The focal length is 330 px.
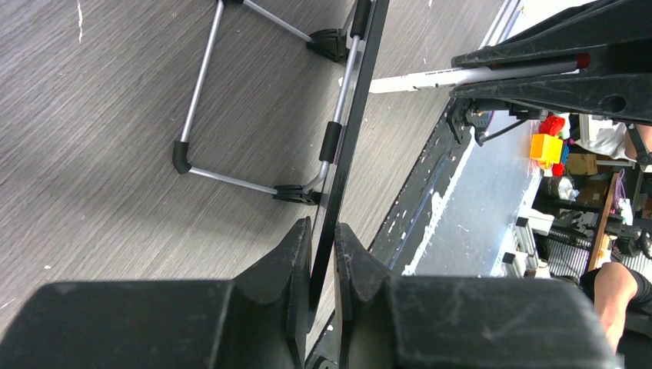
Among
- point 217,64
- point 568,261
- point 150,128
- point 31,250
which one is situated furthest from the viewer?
point 568,261

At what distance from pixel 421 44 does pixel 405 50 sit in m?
0.044

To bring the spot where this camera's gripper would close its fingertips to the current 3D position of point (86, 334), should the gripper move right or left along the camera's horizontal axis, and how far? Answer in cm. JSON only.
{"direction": "left", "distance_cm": 2.0}

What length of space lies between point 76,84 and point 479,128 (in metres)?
0.620

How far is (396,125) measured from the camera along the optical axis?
46.3 cm

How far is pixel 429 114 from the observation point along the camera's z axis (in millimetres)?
520

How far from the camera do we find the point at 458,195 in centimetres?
62.6

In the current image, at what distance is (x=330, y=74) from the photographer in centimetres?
36.4

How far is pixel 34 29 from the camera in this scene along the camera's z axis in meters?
0.196

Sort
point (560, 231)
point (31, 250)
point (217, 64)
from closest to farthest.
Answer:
1. point (31, 250)
2. point (217, 64)
3. point (560, 231)

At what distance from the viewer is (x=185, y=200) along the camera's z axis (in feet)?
0.891

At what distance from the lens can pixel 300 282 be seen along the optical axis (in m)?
0.094

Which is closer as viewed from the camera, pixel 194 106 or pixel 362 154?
pixel 194 106

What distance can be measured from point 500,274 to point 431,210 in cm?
44.3

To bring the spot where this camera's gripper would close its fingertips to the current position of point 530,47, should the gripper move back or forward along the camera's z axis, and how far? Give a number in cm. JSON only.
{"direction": "forward", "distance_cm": 1.9}

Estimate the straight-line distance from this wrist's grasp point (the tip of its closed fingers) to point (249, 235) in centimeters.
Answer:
18.6

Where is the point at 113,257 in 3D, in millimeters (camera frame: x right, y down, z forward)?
(-155, 52, 241)

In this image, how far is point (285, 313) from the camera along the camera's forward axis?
0.067 meters

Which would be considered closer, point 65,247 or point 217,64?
point 65,247

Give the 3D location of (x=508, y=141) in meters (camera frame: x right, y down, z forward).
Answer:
(0.432, -0.106, 0.778)

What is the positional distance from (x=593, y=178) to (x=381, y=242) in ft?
15.050

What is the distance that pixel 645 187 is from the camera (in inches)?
124.77

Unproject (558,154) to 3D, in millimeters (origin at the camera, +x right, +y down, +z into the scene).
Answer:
(653, -91, 921)

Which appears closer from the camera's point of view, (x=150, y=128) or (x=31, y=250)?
(x=31, y=250)

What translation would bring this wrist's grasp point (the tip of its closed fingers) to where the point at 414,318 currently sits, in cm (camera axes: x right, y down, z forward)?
(1.1, -0.5, -11.7)

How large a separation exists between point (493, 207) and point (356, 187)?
0.493 metres

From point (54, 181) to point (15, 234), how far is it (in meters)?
0.038
